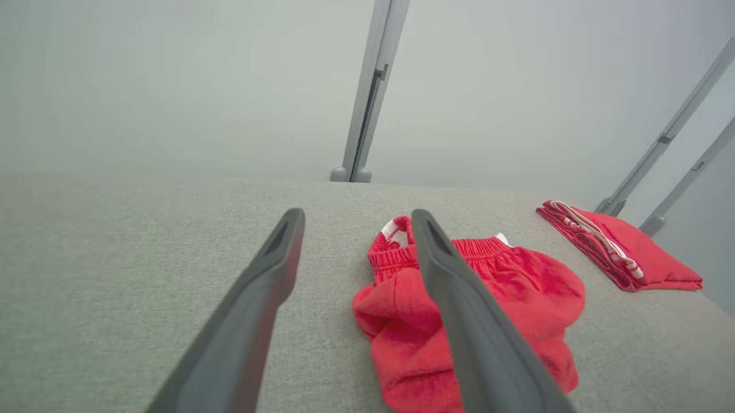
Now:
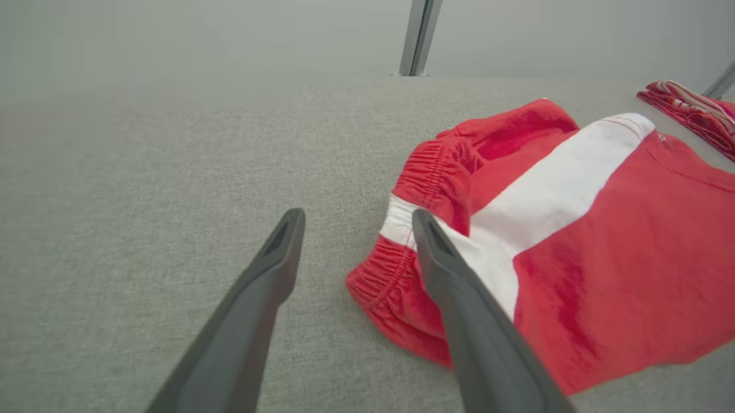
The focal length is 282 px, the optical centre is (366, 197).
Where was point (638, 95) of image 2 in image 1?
[537, 211]
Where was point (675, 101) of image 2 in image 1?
[565, 219]
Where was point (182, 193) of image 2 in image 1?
[53, 315]
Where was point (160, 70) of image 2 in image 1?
[102, 147]
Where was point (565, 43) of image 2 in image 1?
[488, 152]
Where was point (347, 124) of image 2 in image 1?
[254, 239]
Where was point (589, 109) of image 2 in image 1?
[488, 227]
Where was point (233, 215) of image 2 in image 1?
[97, 347]
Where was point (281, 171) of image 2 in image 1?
[166, 293]
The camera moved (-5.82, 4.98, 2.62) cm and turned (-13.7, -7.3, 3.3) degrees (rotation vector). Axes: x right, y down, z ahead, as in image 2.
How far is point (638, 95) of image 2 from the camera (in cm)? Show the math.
Same point in image 1: (537, 211)
Lens distortion: too large to triangulate
Estimated depth ≈ 41.1 cm
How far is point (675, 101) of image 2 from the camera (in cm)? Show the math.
Same point in image 1: (565, 219)
Lens distortion: too large to triangulate
Estimated depth ≈ 37.1 cm
